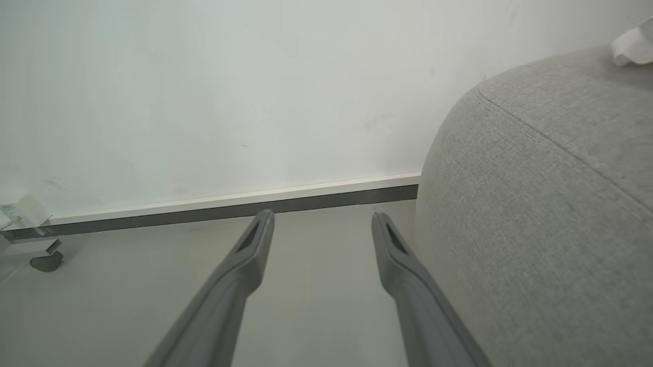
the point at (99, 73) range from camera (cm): 44.9
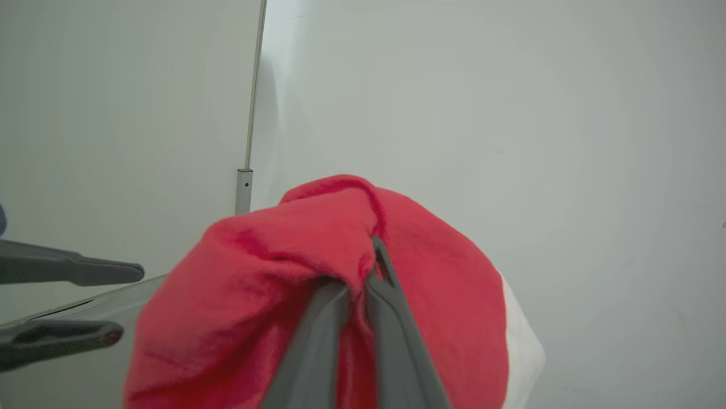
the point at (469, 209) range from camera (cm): 62.2
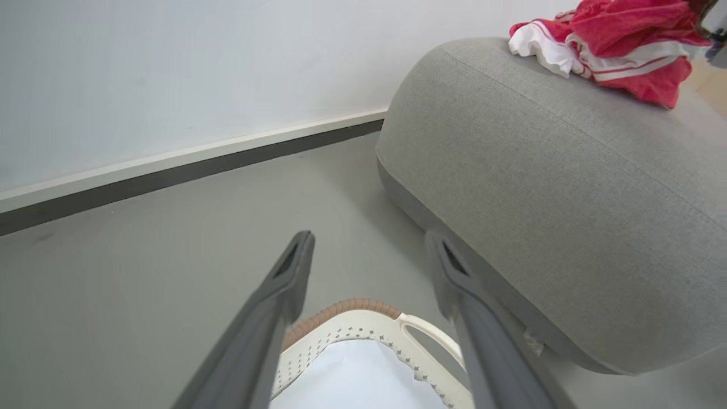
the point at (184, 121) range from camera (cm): 46.1
